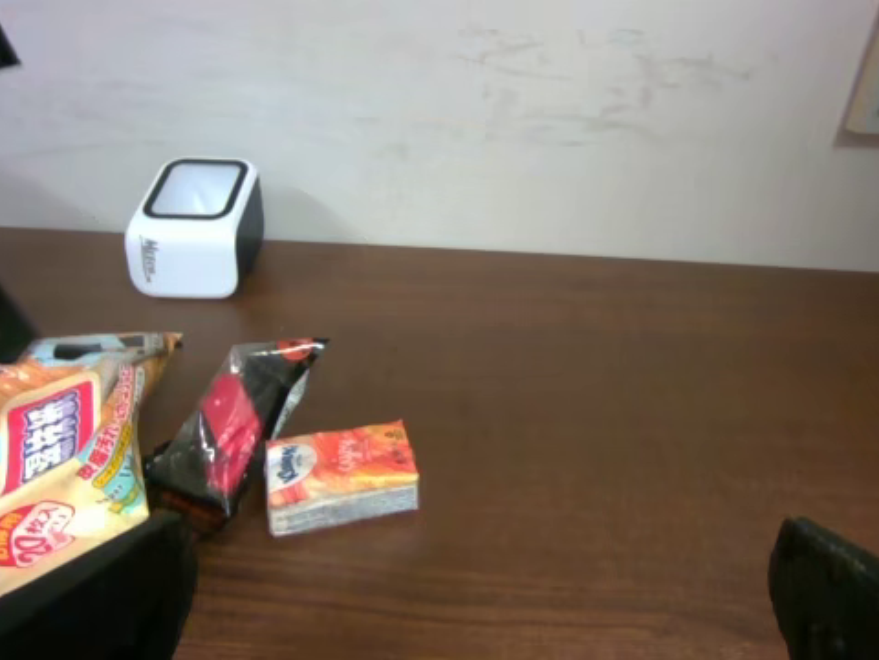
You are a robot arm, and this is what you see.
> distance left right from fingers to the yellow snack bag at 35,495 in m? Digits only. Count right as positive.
-0.201
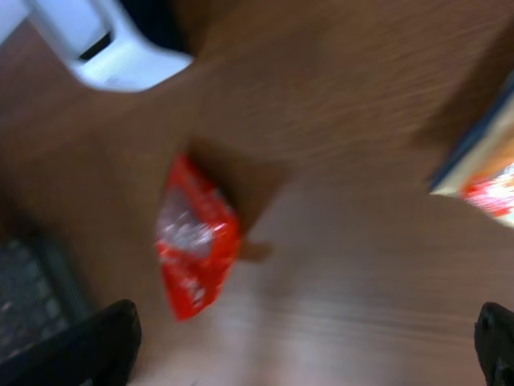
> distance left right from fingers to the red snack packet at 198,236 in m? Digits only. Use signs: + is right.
-0.105
